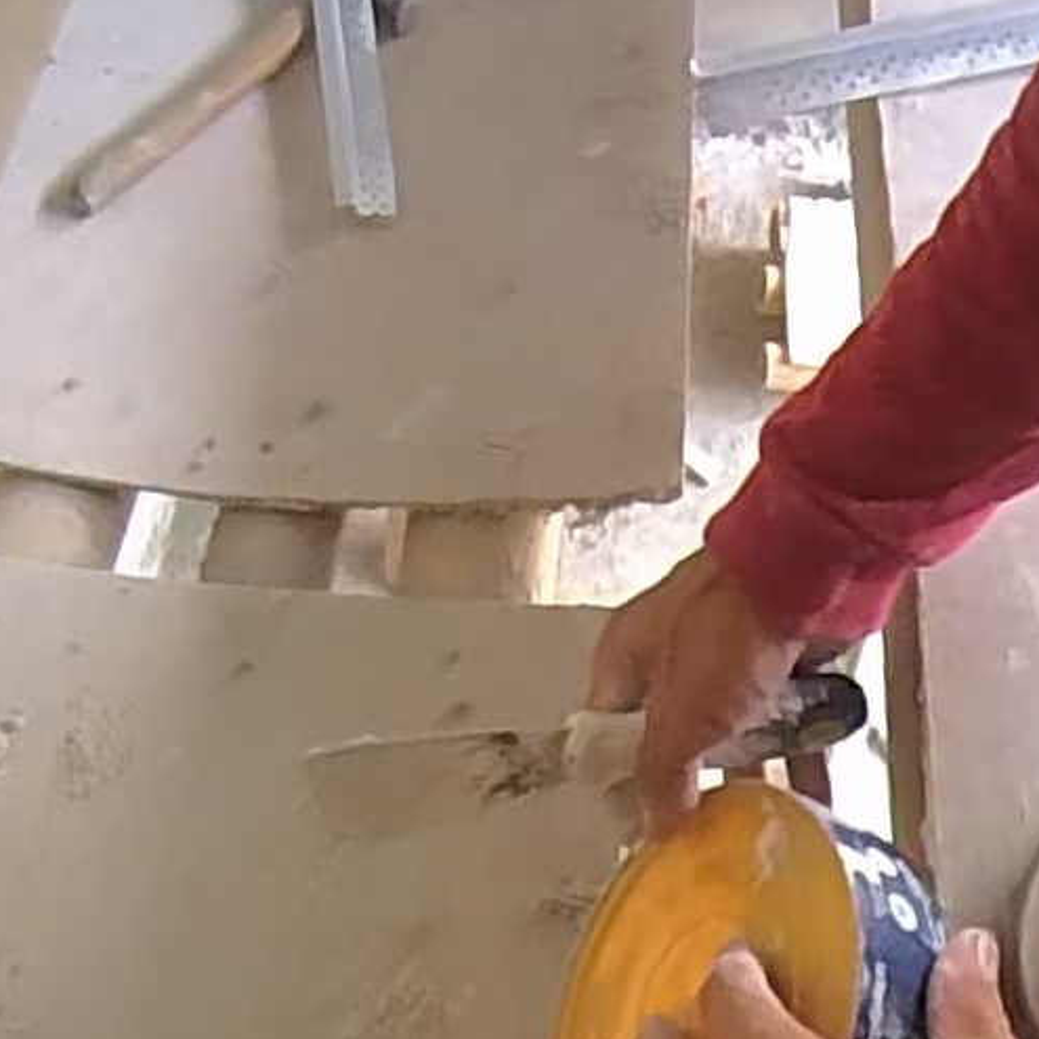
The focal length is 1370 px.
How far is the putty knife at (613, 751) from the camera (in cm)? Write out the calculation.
Opposite edges: (329, 806), (868, 726)
Real span parallel to the image plane ~ 19.5 cm
Span in the image = sqrt((868 - 329)**2 + (806 - 726)**2) = 545 px
Distance = focal length * real span / span in the image = 1370 * 19.5 / 545 = 49.0 cm
